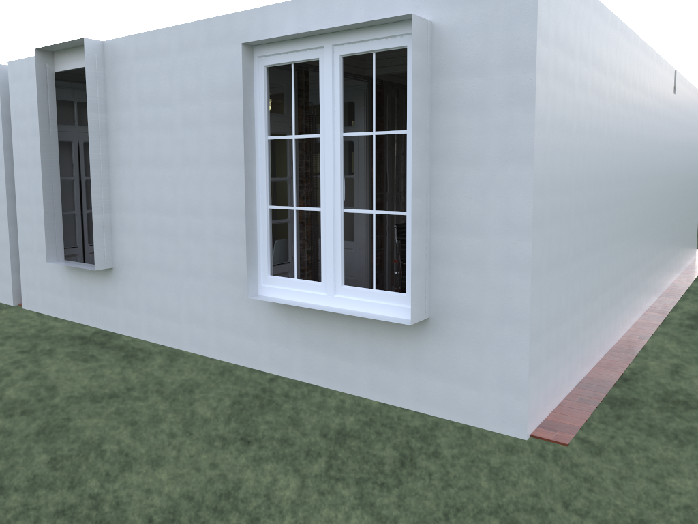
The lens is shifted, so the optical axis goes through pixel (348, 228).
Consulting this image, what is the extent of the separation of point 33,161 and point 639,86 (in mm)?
6765

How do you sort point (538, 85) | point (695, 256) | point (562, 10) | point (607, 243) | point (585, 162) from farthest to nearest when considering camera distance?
point (695, 256)
point (607, 243)
point (585, 162)
point (562, 10)
point (538, 85)

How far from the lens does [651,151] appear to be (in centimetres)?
693

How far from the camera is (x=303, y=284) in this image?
466 centimetres

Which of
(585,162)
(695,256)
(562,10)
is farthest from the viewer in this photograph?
(695,256)

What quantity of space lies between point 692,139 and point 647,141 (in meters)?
4.03

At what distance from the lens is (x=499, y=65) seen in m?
3.74

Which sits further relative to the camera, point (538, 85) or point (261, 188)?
point (261, 188)

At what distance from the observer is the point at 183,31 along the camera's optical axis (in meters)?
5.39

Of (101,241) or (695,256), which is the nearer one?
(101,241)

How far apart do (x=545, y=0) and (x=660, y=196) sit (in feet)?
16.1

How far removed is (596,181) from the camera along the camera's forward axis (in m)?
4.93

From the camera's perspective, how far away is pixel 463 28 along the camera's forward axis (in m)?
3.85

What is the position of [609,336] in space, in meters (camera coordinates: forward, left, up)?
(5.64, -2.44, -1.01)

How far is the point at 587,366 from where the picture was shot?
5008mm

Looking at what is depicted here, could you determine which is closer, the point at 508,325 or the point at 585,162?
the point at 508,325

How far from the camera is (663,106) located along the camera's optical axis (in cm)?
741

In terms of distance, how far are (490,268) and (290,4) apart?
2530 mm

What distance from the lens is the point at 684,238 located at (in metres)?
9.73

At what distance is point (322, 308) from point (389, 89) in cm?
402

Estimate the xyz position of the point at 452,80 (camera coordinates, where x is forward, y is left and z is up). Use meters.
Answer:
(3.93, -0.68, 0.96)

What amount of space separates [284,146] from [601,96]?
3030mm

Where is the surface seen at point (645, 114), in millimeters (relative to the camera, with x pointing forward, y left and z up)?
(6476, -3178, 1221)
